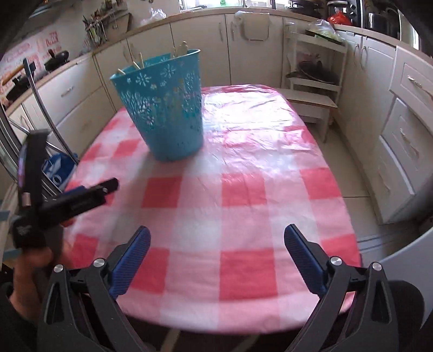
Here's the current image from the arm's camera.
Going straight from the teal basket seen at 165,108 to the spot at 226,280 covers 207 millimetres.
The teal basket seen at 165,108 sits 187 millimetres from the camera.
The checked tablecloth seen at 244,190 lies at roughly 214 millimetres from the camera.
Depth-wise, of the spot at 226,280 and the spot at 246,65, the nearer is the spot at 226,280.
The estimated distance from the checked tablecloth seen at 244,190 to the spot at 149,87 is 173 millimetres.
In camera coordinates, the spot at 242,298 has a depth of 128 millimetres.
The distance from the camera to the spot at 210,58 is 930 millimetres.
